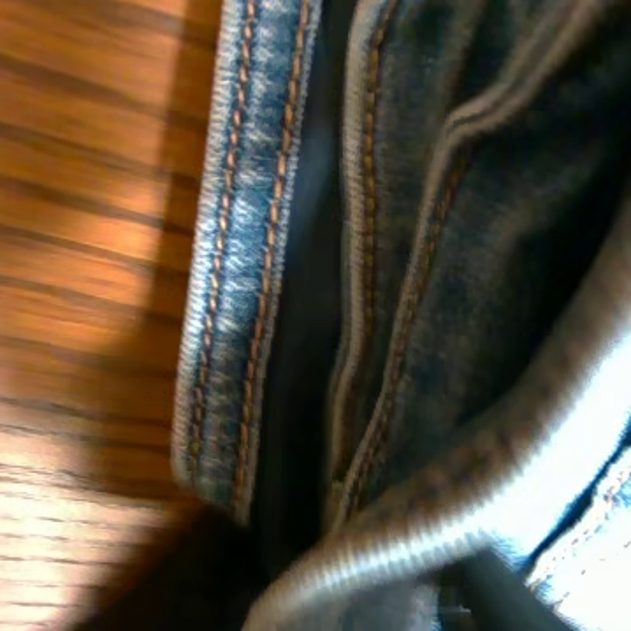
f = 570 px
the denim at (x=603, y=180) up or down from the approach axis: up
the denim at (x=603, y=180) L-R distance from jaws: right: 3.7cm
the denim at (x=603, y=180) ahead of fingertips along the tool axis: 0.6cm
